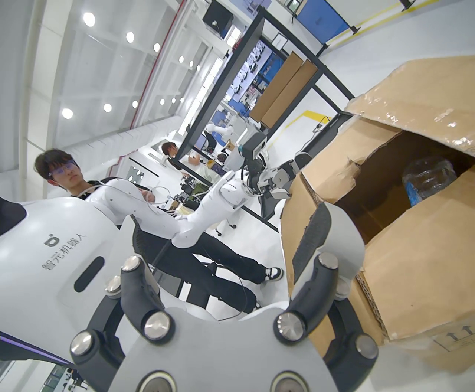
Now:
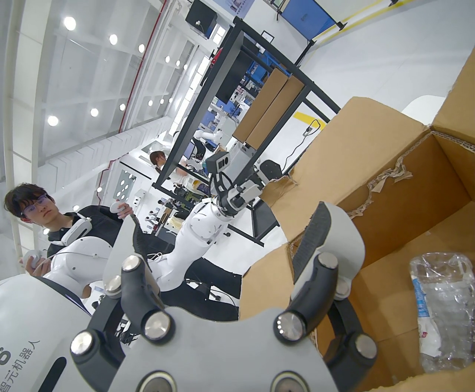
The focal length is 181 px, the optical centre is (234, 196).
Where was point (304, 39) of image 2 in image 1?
[318, 43]
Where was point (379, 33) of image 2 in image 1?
[388, 36]
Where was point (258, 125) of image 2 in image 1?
[274, 105]
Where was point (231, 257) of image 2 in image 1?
[237, 247]
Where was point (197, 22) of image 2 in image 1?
[214, 22]
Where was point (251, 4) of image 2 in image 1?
[265, 7]
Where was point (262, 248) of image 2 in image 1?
[268, 236]
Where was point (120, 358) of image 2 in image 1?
on the gripper
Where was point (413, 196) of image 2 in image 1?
hidden
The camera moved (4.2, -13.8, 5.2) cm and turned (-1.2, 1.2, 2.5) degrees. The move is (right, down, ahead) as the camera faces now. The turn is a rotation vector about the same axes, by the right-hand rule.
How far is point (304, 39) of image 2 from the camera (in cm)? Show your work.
Match in image 1: (318, 43)
Lens distortion: too large to triangulate
Estimated depth ~ 308.6 cm
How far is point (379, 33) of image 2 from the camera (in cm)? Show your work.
Match in image 1: (388, 36)
Lens distortion: too large to triangulate
Estimated depth ~ 166.4 cm
